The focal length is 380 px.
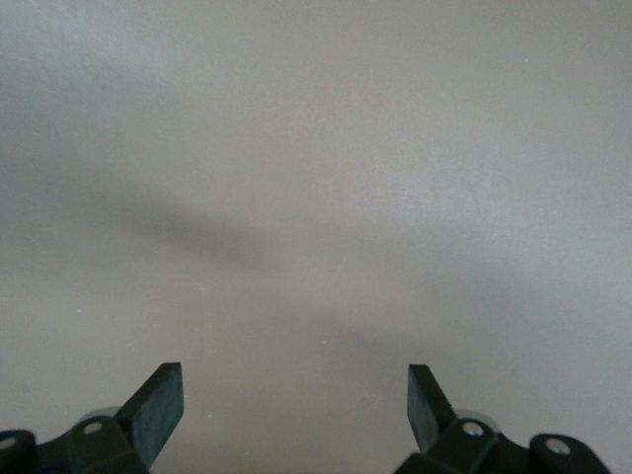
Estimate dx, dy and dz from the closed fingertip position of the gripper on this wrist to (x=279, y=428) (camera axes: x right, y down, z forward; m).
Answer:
(-0.022, 0.092, 0.150)

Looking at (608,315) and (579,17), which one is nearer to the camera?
(579,17)

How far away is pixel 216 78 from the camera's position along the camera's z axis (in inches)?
9.71

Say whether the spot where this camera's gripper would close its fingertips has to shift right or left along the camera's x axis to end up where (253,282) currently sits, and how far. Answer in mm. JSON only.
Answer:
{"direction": "left", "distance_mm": 38}

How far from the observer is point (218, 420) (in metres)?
0.306

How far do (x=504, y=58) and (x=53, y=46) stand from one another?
29.2 cm

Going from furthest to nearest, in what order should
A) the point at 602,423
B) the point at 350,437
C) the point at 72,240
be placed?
1. the point at 602,423
2. the point at 350,437
3. the point at 72,240

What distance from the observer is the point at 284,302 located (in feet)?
0.945

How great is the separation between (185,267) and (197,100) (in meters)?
0.114

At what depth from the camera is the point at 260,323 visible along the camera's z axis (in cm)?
29.0

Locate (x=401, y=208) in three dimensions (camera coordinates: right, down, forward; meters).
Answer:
(0.060, -0.024, 0.281)

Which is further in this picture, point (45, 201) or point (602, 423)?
point (602, 423)

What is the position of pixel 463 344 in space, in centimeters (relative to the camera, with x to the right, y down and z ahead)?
(11.9, 8.5, 31.4)

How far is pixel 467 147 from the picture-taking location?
275 millimetres

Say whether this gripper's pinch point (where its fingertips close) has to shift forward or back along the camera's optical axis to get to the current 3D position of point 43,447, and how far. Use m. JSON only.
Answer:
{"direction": "back", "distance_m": 0.062}

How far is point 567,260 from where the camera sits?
12.03 inches

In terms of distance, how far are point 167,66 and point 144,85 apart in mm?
19

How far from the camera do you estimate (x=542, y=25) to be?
261 mm

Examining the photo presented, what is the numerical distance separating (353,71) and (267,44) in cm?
5.8

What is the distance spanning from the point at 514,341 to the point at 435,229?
0.124 m

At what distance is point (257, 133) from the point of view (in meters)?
0.257

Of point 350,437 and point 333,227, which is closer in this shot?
point 333,227

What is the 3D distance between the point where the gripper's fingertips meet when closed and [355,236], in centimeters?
13.9

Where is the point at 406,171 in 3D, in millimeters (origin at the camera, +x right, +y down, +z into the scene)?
(63, -50, 275)

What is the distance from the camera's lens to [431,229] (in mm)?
287

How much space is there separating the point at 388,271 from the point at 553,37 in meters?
0.200

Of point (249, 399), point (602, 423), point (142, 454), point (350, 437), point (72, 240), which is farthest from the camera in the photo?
point (602, 423)
